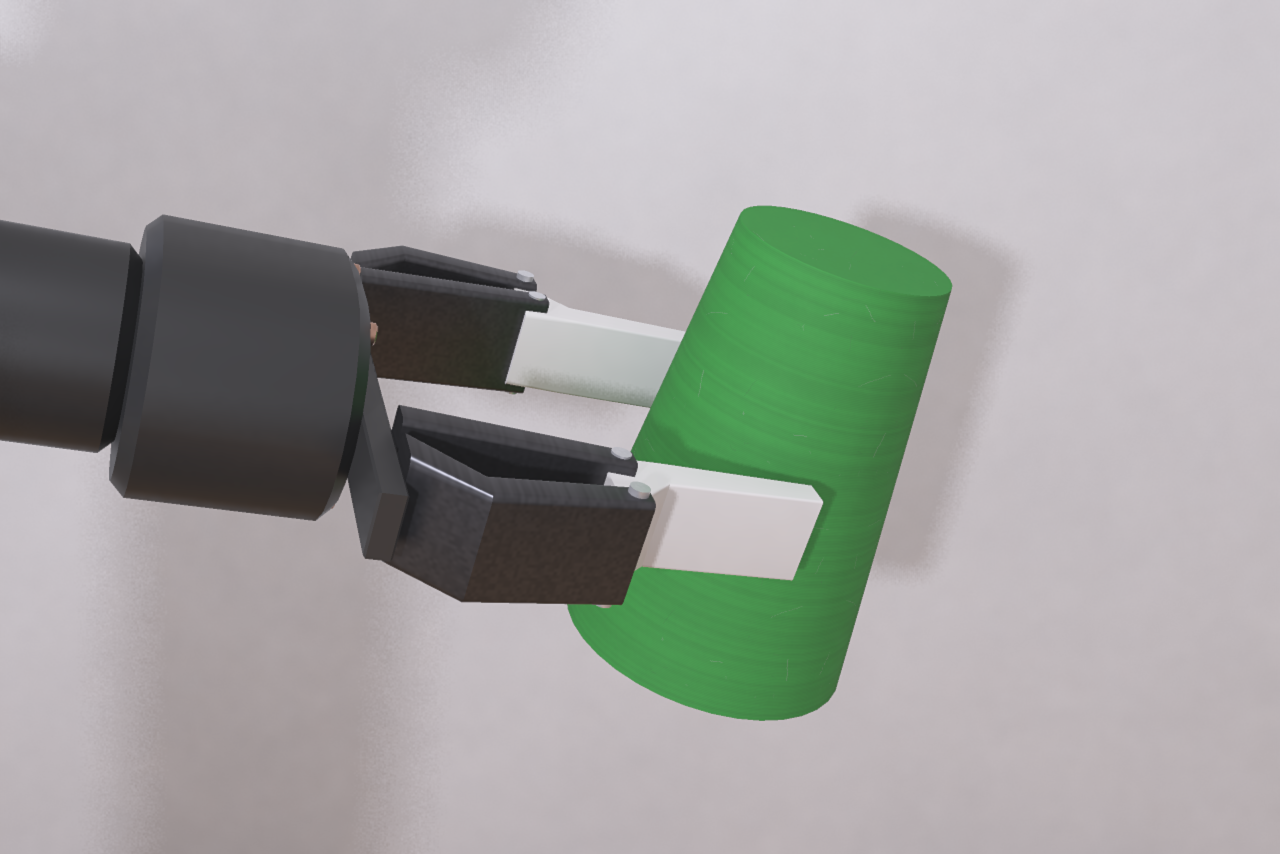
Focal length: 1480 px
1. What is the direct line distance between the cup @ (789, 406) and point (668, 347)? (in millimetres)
67 mm
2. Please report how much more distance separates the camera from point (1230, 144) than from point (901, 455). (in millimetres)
206 mm
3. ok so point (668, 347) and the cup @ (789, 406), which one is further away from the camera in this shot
point (668, 347)
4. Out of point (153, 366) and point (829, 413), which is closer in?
point (153, 366)
